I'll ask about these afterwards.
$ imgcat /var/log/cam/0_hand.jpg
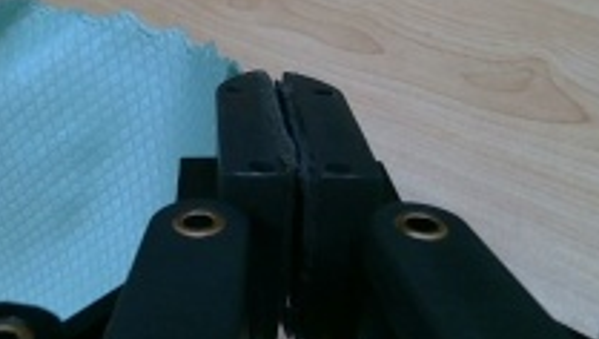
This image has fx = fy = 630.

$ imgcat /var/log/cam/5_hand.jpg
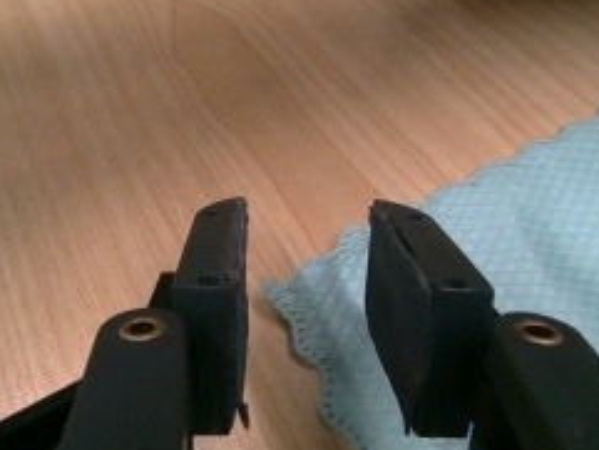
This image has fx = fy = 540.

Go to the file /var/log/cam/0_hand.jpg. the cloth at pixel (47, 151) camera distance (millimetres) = 143
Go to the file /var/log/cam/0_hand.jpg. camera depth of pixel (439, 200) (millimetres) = 190
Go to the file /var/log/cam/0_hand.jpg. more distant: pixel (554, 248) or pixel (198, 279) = pixel (554, 248)
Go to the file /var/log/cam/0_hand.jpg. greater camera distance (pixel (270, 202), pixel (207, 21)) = pixel (207, 21)
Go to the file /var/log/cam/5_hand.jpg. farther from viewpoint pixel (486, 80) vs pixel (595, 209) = pixel (486, 80)
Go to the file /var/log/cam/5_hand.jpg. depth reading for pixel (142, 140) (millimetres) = 149
